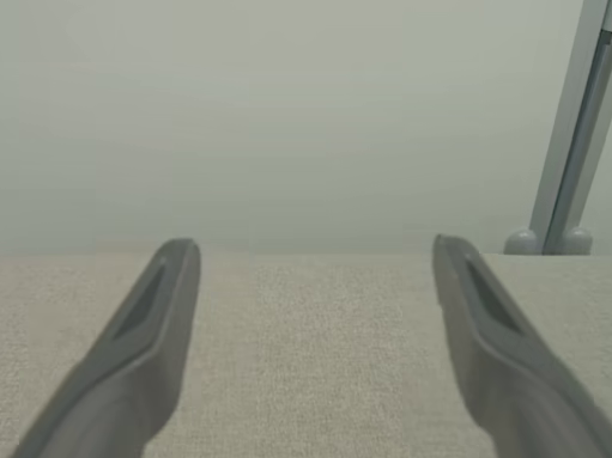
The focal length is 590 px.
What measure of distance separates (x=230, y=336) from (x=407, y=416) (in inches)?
4.30

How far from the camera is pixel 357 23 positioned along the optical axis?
1.957ft

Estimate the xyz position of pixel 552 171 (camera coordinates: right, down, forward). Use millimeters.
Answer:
(300, -70, 702)

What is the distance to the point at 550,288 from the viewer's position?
39.0cm

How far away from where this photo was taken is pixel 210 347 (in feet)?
1.061

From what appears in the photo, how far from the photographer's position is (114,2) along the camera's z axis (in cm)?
57.1

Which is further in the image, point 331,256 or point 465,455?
point 331,256

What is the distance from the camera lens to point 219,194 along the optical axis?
67.7cm

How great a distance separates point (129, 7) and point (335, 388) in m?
0.449

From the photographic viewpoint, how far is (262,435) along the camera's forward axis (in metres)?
0.265

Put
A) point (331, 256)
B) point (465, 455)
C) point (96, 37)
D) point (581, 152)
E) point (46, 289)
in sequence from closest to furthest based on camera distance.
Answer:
point (465, 455) → point (46, 289) → point (331, 256) → point (96, 37) → point (581, 152)

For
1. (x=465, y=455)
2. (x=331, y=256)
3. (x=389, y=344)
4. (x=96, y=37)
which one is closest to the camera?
(x=465, y=455)

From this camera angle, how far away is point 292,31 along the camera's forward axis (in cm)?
59.7

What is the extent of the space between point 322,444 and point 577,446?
21.1 centimetres

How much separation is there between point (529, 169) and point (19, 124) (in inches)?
22.62

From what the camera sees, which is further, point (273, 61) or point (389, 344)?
point (273, 61)

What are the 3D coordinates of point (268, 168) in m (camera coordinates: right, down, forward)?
(-0.041, -0.069, 0.665)

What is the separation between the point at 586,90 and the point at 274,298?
19.45 inches

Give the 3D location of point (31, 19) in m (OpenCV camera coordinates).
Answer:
(-0.267, -0.204, 0.572)

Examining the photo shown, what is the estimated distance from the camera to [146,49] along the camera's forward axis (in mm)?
594

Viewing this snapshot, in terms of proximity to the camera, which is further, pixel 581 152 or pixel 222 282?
pixel 581 152

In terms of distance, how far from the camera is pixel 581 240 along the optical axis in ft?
2.464

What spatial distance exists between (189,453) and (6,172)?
1.645ft
